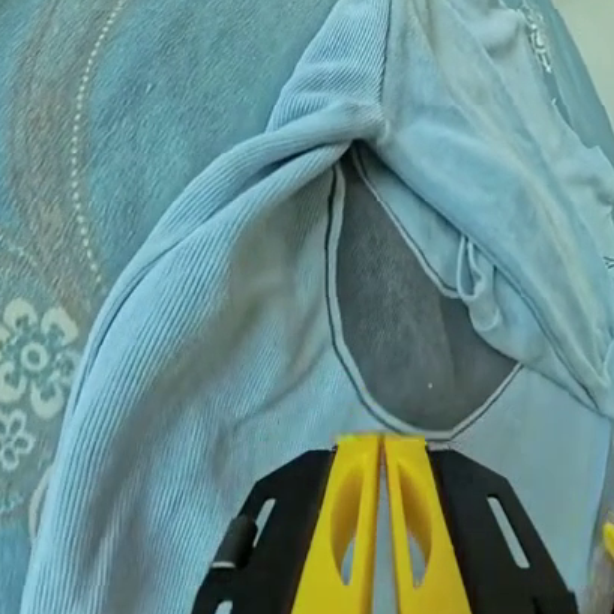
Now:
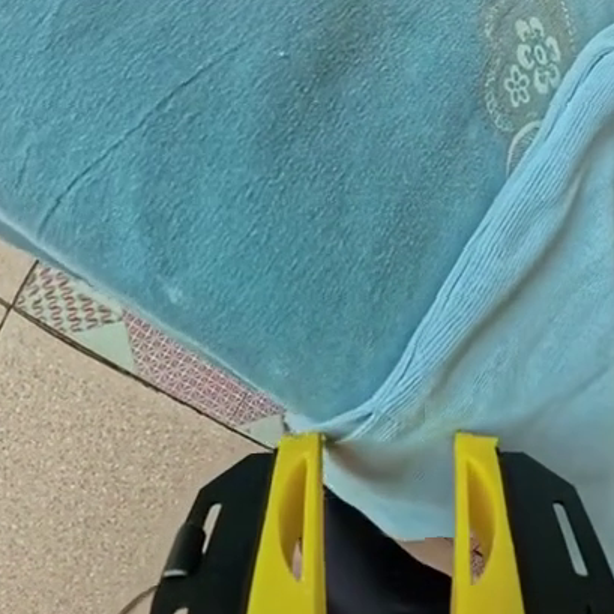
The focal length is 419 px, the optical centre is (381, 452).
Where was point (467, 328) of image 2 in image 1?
out of view
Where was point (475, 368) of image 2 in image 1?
out of view
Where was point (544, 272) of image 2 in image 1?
out of view
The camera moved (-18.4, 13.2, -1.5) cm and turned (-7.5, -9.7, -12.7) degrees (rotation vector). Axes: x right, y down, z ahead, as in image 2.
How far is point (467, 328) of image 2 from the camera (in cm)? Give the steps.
In image 1: out of view, so can't triangulate
Depth ≈ 17.7 cm
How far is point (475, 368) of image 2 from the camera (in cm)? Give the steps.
In image 1: out of view, so can't triangulate
Depth ≈ 20.2 cm
